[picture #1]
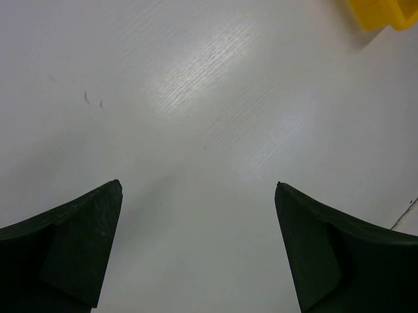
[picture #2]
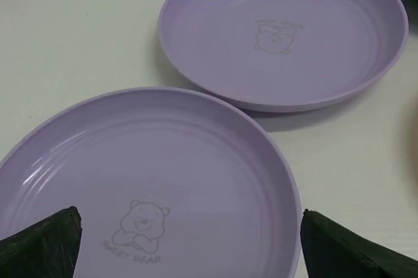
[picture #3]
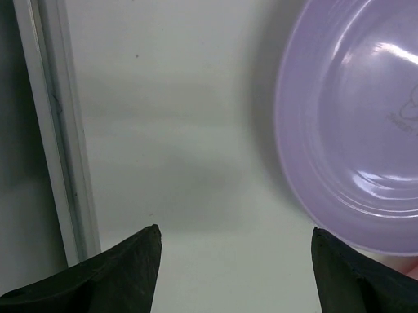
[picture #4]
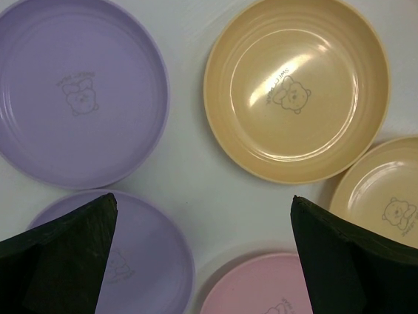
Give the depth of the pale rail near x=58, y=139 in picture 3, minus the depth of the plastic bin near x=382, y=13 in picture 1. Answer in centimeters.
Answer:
-13.2 centimeters
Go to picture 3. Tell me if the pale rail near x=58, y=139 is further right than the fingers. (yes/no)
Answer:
No
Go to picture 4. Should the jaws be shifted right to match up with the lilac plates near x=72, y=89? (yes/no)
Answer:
No
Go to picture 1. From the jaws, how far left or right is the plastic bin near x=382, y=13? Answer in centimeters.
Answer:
Right by 23.6 centimeters
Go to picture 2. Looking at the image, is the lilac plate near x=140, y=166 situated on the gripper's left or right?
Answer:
Left
